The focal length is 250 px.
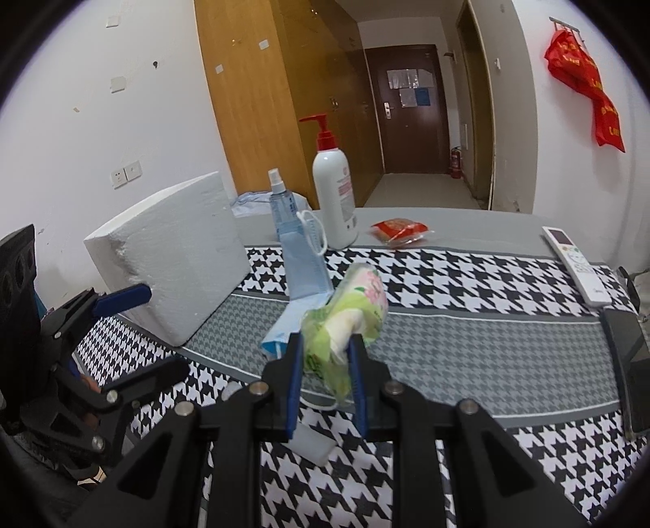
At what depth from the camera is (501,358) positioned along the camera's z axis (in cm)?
17.1

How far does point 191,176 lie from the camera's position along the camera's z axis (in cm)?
124.7

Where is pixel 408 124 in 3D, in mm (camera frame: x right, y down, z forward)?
(1192, -2194, 2963)

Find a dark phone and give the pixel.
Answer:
(630, 358)

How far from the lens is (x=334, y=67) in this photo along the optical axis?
161.0 cm

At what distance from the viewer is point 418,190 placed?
2.723m

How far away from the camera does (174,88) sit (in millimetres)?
947

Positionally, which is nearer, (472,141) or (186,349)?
(186,349)

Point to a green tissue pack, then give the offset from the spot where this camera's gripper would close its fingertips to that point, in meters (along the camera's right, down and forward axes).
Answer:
[354, 309], offset (0.014, -0.019, 0.003)

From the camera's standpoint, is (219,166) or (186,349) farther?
(219,166)

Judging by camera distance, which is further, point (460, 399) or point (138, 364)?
point (138, 364)

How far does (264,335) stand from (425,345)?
0.540ft

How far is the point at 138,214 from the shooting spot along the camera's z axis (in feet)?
0.629

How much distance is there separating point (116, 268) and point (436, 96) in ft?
12.638

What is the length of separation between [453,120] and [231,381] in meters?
3.851

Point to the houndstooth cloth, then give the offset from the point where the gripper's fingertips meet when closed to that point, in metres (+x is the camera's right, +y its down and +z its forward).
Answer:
(467, 345), offset (0.128, 0.026, 0.064)

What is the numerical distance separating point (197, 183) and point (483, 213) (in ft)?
1.567

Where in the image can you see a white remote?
(575, 264)

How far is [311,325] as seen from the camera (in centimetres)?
12.5

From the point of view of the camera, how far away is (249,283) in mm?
348

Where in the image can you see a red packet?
(400,232)

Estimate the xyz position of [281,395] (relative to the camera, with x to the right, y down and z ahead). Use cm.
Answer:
(-1.5, 4.1, 7.7)
